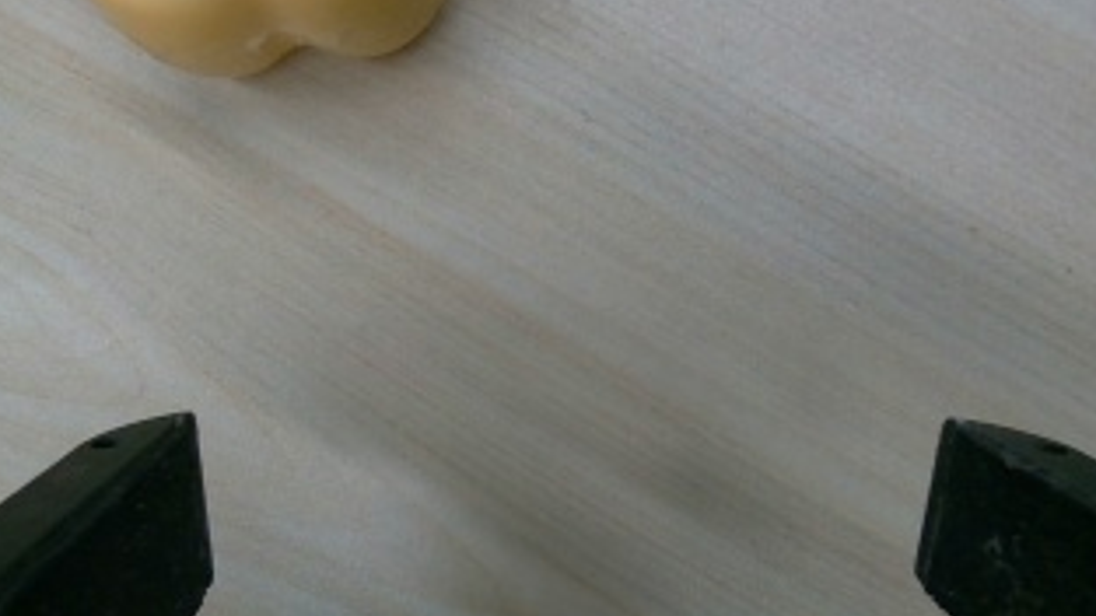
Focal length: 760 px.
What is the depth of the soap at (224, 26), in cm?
10.4
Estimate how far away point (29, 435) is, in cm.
13.9
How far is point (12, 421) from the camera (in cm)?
13.9
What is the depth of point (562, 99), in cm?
12.5
